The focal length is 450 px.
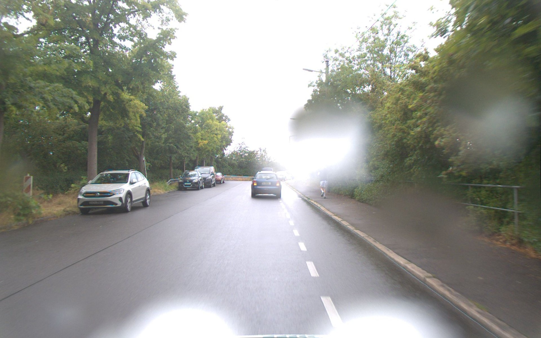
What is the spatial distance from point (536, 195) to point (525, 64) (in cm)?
369

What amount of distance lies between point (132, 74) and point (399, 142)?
509 inches

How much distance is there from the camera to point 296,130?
42957 mm

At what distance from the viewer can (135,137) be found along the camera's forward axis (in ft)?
90.7

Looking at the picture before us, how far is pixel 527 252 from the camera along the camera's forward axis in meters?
7.84

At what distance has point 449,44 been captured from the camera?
15.7ft

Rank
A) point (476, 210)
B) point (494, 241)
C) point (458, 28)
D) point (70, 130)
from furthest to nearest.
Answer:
point (70, 130), point (476, 210), point (494, 241), point (458, 28)

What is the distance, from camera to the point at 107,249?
28.0 feet

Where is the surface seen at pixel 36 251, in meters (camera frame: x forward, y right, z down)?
(8.63, -4.53, 1.54)

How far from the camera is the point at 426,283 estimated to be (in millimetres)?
6356

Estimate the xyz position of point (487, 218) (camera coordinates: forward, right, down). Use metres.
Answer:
(9.79, 4.57, 1.07)

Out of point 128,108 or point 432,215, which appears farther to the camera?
point 128,108

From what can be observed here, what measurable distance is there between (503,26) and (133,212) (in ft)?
48.0

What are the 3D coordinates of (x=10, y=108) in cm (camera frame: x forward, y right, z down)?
(1290, -749, -157)

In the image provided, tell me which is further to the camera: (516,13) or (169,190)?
(169,190)

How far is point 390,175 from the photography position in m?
17.3

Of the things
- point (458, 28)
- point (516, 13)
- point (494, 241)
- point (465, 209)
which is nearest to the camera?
point (516, 13)

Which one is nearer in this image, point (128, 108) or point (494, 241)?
point (494, 241)

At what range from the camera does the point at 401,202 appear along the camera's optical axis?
51.0 feet

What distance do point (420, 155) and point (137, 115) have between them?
1667 cm

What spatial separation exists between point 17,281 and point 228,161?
69590mm

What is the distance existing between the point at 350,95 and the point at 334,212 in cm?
1683

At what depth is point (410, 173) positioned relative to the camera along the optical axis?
1570 centimetres
